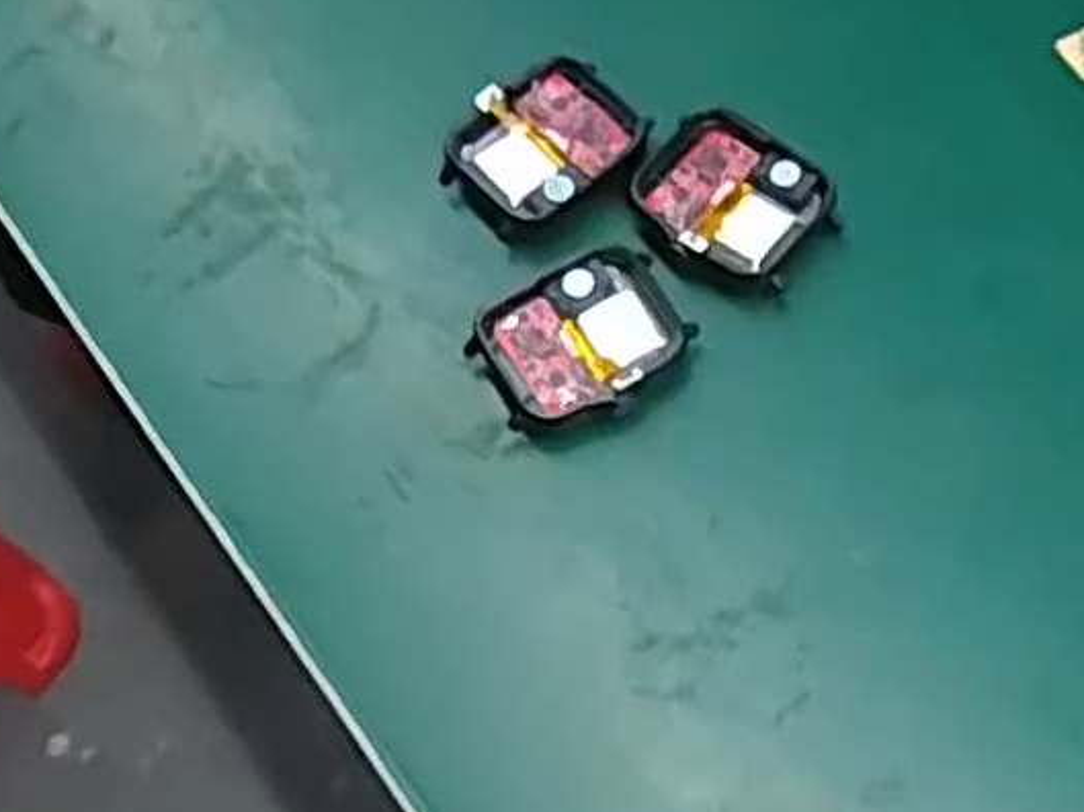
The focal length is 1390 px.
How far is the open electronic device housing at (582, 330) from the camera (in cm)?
32.6
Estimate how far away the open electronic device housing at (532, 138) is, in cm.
34.4
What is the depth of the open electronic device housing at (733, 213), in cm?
33.7
